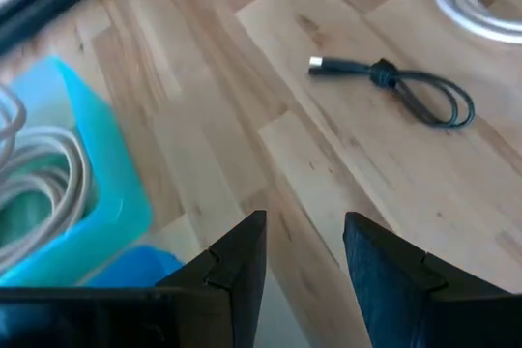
The teal bin seen at [79, 105] is on the left or the right of the end effector?
(1) left
(2) right
=> (1) left
Estimate how far from the lens the teal bin seen at [79, 105] is.
(1) 15.0 centimetres
(2) 26.6 centimetres
=> (2) 26.6 centimetres
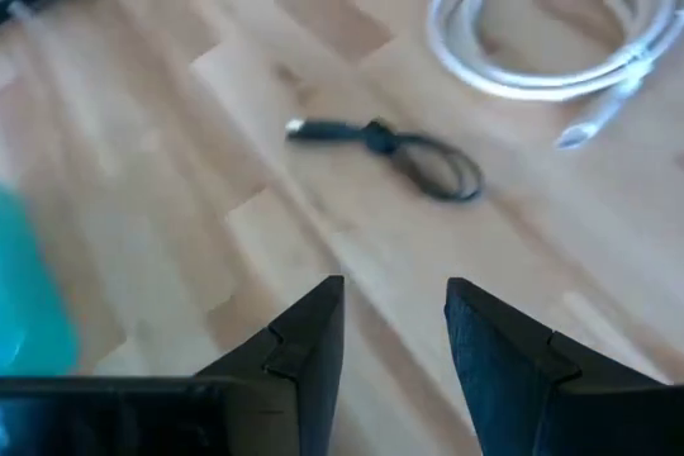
The teal bin seen at [25, 346] is on the left or the right of the end effector?
(1) right
(2) left
=> (2) left
Estimate how far from the lens the teal bin seen at [25, 346] is.
(1) 58.9 centimetres
(2) 35.5 centimetres
(3) 97.9 centimetres
(4) 21.4 centimetres
=> (4) 21.4 centimetres
